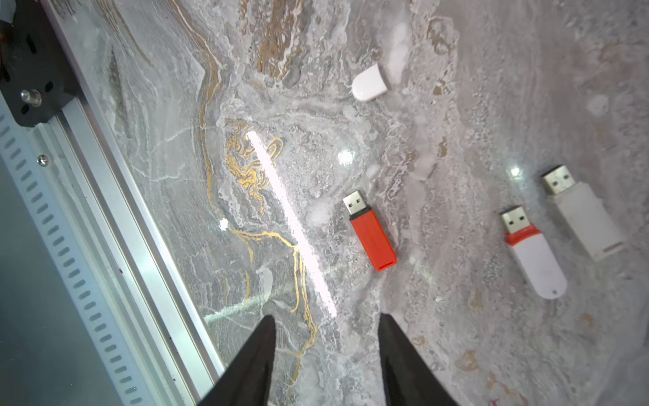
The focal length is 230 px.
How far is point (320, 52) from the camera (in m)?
0.153
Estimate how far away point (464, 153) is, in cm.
14.3
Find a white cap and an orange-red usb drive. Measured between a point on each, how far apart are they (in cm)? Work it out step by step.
White cap: pixel (368, 85), depth ≈ 14.3 cm
Orange-red usb drive: pixel (366, 224), depth ≈ 15.3 cm
Difference across the image ≈ 8.3 cm
Depth difference = 15.3 − 14.3 = 1.0 cm
Total distance = √(difference across the image² + depth difference²) = √(8.3² + 1.0²) = 8.4 cm
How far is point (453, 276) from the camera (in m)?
0.153
